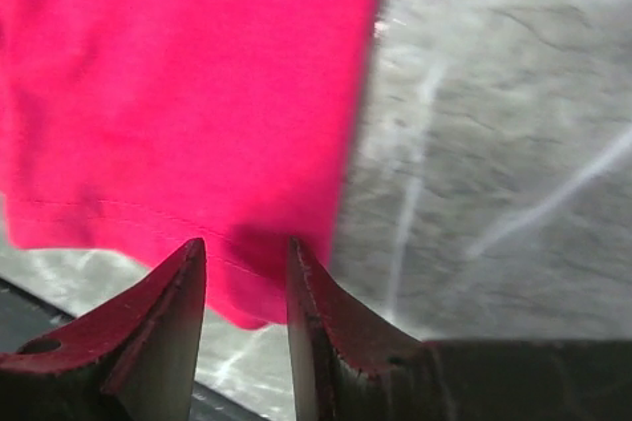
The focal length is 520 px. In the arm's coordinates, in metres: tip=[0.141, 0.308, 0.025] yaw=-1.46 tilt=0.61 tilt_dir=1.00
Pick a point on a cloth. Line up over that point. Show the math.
Cloth: pixel (133, 49)
Spot straight below the gripper: (259, 238)
Offset right in the image ≈ -0.038 m
Offset up in the image ≈ 0.053 m
Image right, in the arm's axes = (cos(yaw), sin(yaw)) = (cos(-1.46), sin(-1.46)) = (0.111, -0.994)
Image up, in the arm's axes = (-sin(yaw), cos(yaw)) = (0.994, 0.111)
Move = offset right × image right + offset up × image up = -0.038 × (0.111, -0.994) + 0.053 × (0.994, 0.111) = (0.048, 0.044) m
Target = tip + move = (0.141, 0.308) + (0.048, 0.044) = (0.189, 0.352) m
Length of the move = √(0.048² + 0.044²) = 0.065 m
Lined up before the move (within 0.02 m)? 0.065 ≥ 0.02, so no
